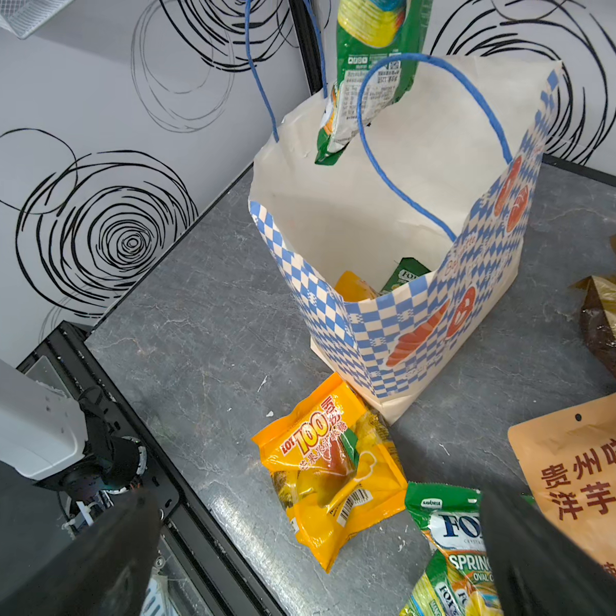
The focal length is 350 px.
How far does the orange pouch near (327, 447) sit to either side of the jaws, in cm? Right by 1.4 cm
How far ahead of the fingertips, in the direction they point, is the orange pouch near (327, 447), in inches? 8.6 in
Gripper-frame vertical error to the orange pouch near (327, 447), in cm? Down by 22.1 cm
